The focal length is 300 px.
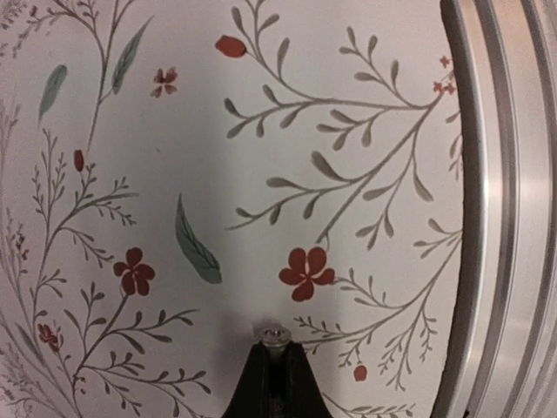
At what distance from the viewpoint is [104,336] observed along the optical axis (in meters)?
0.105

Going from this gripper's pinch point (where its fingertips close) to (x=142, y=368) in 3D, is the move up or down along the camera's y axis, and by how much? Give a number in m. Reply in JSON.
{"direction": "down", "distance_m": 0.018}

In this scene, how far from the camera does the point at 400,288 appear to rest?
96 millimetres

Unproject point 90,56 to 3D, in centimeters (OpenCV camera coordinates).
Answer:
(-7.2, -5.8, 9.1)

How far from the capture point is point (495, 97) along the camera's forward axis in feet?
0.280

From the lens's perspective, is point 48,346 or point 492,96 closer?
point 492,96

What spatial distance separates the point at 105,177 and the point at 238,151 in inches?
2.00

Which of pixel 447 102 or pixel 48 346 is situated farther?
pixel 48 346

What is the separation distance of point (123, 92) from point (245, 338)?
9.9 cm

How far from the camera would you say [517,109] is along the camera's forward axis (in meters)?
0.085

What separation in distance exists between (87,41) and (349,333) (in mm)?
152

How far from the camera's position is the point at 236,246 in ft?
0.317

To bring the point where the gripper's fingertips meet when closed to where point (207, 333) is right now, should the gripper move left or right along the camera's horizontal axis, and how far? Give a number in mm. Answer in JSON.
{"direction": "left", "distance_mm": 26}

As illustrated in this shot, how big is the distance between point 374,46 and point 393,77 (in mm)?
12

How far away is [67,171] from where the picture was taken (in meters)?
0.097

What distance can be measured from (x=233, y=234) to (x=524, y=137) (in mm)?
117

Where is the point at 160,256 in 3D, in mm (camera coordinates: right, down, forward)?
(-41, 18, 99)

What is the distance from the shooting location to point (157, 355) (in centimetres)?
10.4

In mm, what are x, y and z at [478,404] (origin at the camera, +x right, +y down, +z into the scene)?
(101, 100, 101)

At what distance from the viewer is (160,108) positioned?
0.092 meters

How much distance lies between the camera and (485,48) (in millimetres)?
83

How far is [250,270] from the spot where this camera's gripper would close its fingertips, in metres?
0.032

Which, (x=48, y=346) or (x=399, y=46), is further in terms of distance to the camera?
(x=48, y=346)

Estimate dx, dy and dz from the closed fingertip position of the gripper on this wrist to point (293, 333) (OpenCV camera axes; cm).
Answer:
(0.6, -0.6, 0.7)

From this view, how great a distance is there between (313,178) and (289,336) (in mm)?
55
